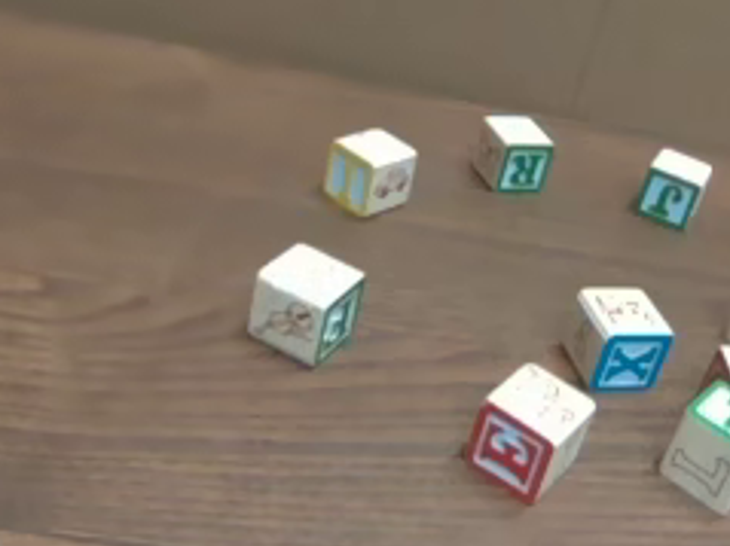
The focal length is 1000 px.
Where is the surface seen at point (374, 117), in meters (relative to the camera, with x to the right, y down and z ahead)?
(0.006, -0.090, 0.570)

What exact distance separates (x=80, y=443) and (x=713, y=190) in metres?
0.40

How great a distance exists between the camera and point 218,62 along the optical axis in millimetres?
593

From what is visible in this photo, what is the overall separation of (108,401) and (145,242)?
0.10 meters

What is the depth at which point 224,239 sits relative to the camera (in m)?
0.44

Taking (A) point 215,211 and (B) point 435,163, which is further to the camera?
(B) point 435,163

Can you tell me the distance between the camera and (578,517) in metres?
0.34

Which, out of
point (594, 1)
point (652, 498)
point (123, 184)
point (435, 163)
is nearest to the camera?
point (652, 498)

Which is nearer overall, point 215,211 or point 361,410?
point 361,410

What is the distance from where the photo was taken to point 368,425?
357mm

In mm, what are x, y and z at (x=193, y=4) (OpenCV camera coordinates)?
(-103, -164, 607)

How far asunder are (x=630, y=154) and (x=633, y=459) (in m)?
0.28

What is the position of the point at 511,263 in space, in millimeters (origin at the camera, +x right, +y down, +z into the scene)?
(70, -5, 467)

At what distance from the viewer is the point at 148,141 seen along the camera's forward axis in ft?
1.63

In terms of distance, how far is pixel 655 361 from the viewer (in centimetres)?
39.4

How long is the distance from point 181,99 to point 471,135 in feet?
0.54

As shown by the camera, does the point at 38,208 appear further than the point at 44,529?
Yes

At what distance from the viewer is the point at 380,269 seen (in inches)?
17.35

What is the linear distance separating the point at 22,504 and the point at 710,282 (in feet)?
1.10

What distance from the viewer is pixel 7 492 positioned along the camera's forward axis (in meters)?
0.31

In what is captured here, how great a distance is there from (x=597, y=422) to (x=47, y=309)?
0.695 ft

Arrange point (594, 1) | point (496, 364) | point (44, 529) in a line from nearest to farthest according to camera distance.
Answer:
1. point (44, 529)
2. point (496, 364)
3. point (594, 1)

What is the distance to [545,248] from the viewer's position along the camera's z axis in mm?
483
